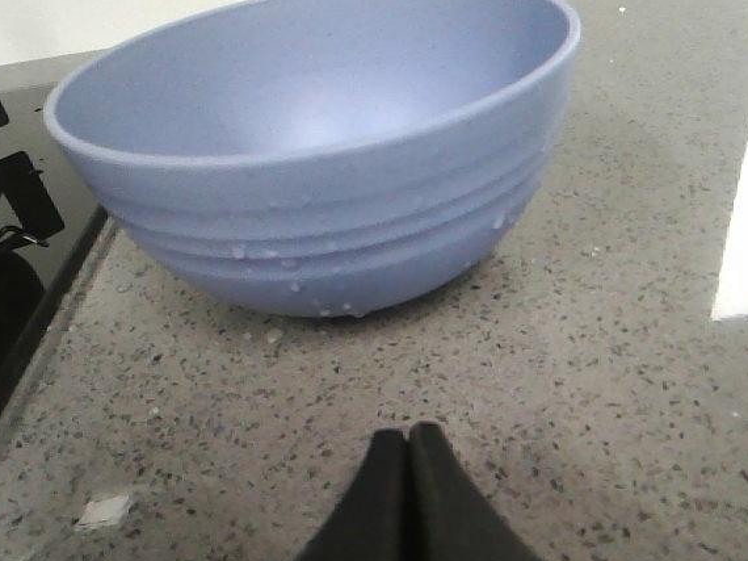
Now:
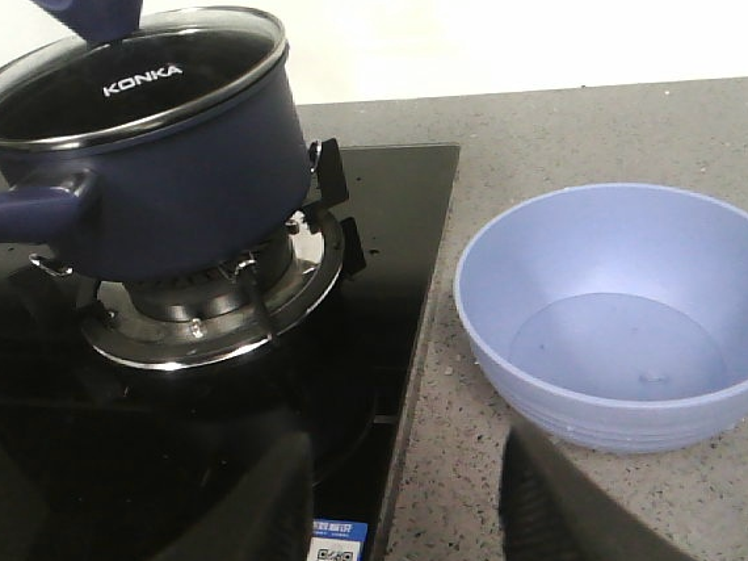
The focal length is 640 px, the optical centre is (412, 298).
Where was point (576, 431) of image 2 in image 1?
[252, 260]
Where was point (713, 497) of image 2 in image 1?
[501, 355]
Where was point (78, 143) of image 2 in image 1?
out of view
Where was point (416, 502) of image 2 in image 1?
[25, 470]
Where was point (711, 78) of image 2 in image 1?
out of view
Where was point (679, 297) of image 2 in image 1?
hidden
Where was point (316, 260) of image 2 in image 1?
out of view
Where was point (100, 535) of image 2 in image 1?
out of view
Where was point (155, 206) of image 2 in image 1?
out of view
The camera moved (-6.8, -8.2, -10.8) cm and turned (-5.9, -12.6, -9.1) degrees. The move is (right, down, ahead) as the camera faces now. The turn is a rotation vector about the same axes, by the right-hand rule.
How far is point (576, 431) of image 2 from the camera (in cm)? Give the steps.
Match in image 1: (252, 260)
Lens distortion: small
With the camera's turn undone = (252, 260) rotated by (5.9, 12.6, 9.1) degrees = (407, 182)
Shift in y = 182 - 431 = -249 px
Pixels from centre = 182 - 298 = -116 px
Depth = (focal length × move down - pixels from centre × move ahead) / shift = (640 × (-8.2) - (-116) × (-10.8)) / (-249) = (-5248 - 1252.8) / (-249) = -6500.8 / (-249) = 26.1 cm
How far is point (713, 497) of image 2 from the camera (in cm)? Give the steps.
Match in image 1: (501, 355)
Lens distortion: small
With the camera's turn undone = (501, 355) rotated by (5.9, 12.6, 9.1) degrees = (645, 316)
Shift in y = 316 - 497 = -181 px
Pixels from centre = 316 - 298 = 18 px
Depth = (focal length × move down - pixels from centre × move ahead) / shift = (640 × (-8.2) - 18 × (-10.8)) / (-181) = (-5248 - (-194.4)) / (-181) = -5053.6 / (-181) = 27.9 cm
